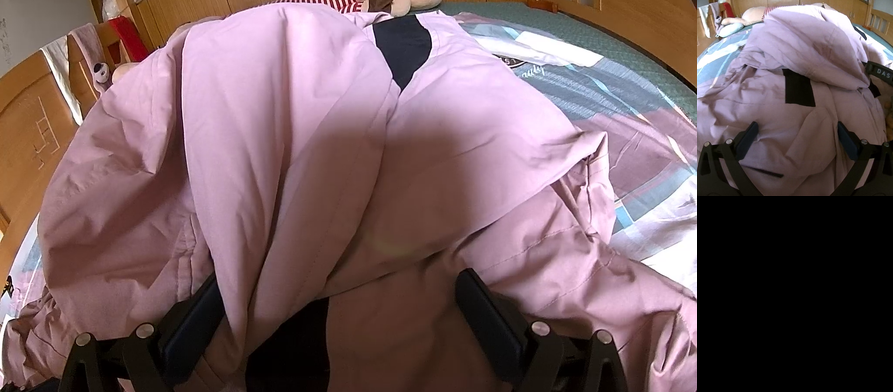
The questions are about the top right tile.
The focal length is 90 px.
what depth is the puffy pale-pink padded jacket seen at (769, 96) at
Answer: Maybe 0.128 m.
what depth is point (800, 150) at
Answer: Maybe 0.088 m.
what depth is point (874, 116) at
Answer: Maybe 0.102 m.
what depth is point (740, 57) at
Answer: Maybe 0.160 m.
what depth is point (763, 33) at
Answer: Maybe 0.146 m.
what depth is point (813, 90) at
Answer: Maybe 0.136 m.
